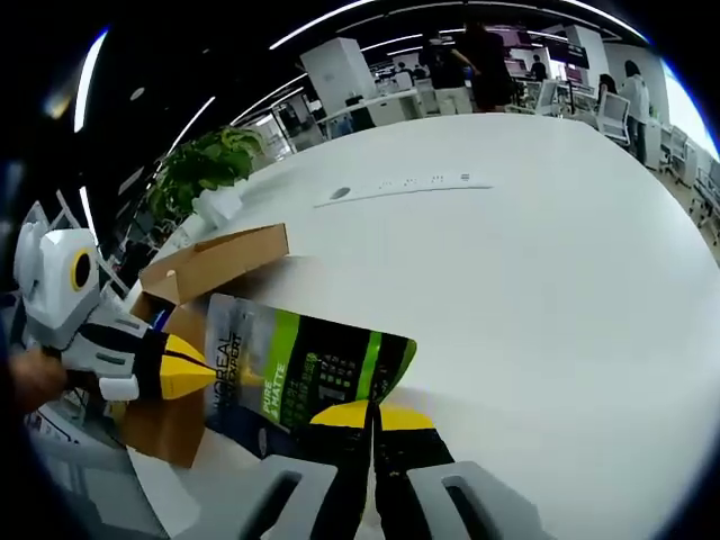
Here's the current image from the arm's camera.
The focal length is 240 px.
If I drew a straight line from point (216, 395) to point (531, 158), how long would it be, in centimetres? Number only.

53.3

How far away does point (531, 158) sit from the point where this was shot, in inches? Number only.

11.5

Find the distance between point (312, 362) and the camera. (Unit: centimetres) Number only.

13.0

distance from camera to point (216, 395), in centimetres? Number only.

15.3

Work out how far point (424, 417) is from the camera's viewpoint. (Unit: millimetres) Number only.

86

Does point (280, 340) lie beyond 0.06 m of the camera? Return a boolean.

true

